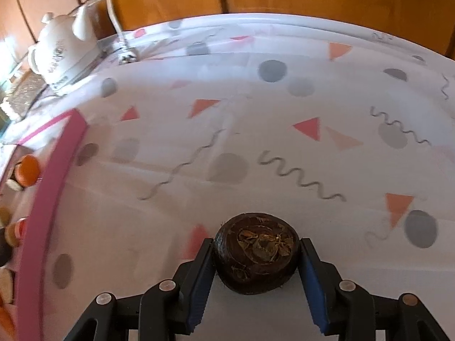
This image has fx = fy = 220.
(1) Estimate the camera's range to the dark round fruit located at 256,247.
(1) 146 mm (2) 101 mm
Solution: 2
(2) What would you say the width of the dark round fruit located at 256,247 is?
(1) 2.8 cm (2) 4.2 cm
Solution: 2
